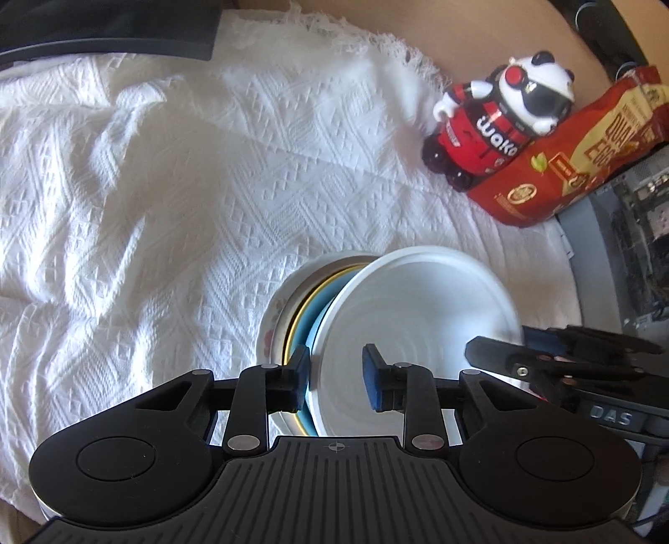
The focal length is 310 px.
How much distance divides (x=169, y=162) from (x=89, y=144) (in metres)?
0.083

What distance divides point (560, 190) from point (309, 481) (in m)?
0.455

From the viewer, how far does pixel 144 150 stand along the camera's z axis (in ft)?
0.706

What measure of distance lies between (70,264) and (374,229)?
0.994ft

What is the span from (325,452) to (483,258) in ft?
1.341

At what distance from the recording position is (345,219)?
0.328 m

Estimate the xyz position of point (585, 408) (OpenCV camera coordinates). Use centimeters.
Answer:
(11.9, 6.3, 10.2)

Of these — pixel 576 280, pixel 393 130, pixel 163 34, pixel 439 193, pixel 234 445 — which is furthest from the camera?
pixel 576 280

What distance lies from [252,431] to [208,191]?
0.256 m

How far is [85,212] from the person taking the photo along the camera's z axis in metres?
0.181

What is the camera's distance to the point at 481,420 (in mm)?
66

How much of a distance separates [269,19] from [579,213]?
60.1 cm

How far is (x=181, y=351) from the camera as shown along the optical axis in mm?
223

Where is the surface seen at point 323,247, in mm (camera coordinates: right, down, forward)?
(-13, -27, 308)

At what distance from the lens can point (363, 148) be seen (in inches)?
13.56

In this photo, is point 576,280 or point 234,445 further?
point 576,280

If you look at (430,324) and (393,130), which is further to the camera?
(393,130)

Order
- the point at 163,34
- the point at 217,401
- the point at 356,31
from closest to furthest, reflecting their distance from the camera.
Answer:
the point at 217,401, the point at 163,34, the point at 356,31

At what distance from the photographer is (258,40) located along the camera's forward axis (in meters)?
0.255

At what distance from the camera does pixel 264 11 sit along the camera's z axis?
0.814 feet

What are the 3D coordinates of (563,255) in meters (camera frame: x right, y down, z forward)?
(0.423, -0.038, 0.470)

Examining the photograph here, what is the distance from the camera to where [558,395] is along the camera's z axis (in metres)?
0.115

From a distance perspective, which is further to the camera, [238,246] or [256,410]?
[238,246]
